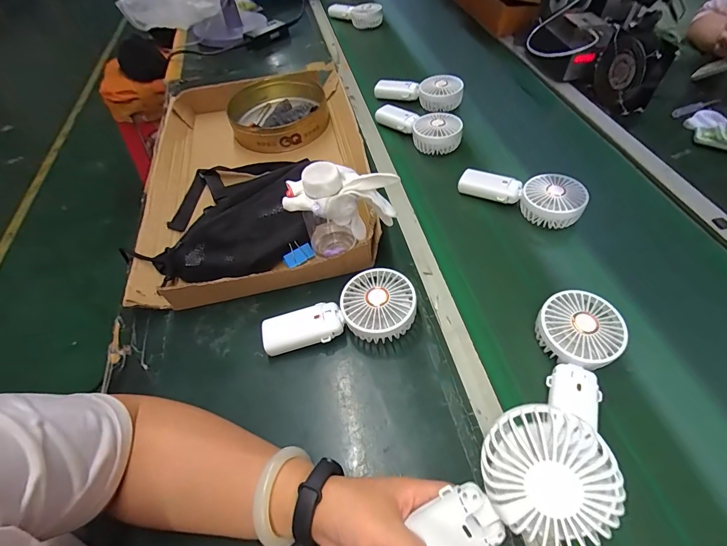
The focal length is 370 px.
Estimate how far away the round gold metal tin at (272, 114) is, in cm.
73.2
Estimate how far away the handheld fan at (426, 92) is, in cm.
78.2
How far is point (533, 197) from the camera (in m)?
0.557
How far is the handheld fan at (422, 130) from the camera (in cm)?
70.6
